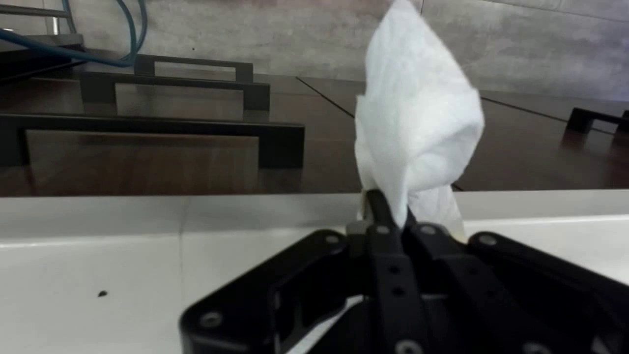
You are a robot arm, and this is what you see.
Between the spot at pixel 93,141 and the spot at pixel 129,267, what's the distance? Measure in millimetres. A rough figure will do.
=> Somewhere around 189 mm.
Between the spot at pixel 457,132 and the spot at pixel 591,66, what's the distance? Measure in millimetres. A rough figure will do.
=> Somewhere around 1400 mm.
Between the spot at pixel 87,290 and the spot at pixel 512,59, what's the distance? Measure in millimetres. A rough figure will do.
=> Somewhere around 1275 mm.
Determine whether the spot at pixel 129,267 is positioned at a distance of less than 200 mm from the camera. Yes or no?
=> yes
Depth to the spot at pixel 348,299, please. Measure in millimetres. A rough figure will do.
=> Approximately 136 mm.
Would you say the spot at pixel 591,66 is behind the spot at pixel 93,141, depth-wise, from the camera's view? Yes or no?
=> yes
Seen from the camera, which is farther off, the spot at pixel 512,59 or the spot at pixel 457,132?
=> Probably the spot at pixel 512,59.
